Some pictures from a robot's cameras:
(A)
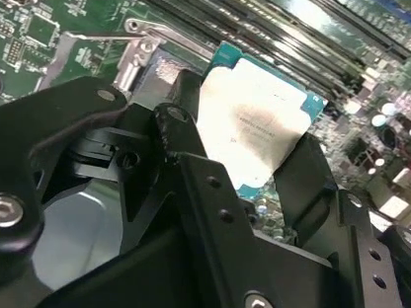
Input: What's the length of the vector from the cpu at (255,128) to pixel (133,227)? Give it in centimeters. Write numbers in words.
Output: six centimetres
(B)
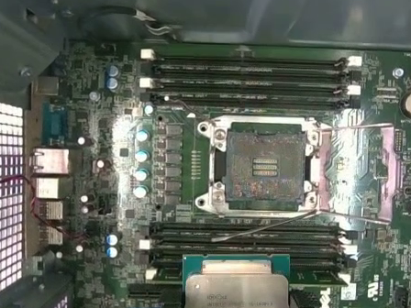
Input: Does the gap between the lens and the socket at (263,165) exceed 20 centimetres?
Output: yes
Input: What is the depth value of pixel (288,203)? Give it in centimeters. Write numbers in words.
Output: twenty-seven centimetres
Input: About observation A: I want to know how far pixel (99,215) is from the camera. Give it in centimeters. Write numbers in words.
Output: twenty-seven centimetres
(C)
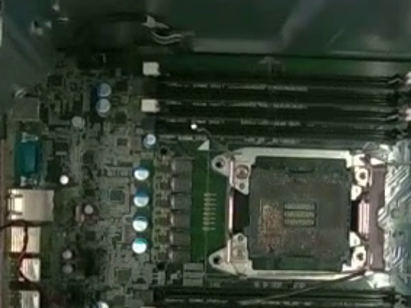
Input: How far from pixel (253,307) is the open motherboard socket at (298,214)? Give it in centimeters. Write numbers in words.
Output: six centimetres
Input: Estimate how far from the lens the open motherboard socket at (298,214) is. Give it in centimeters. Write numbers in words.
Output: thirty-four centimetres
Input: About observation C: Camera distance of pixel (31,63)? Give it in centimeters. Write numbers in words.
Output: twenty-five centimetres
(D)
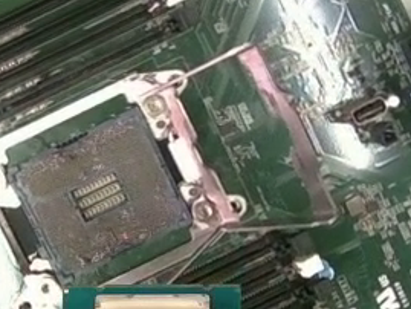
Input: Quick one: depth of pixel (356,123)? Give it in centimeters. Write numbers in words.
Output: twenty-four centimetres
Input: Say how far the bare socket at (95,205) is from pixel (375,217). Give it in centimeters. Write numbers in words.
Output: twelve centimetres
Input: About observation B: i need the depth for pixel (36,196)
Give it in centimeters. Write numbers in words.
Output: twenty-five centimetres
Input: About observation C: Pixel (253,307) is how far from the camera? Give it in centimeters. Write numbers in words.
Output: thirty-three centimetres
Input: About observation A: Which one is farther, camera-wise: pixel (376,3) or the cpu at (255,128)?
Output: pixel (376,3)
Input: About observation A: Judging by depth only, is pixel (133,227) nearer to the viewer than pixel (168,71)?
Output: yes
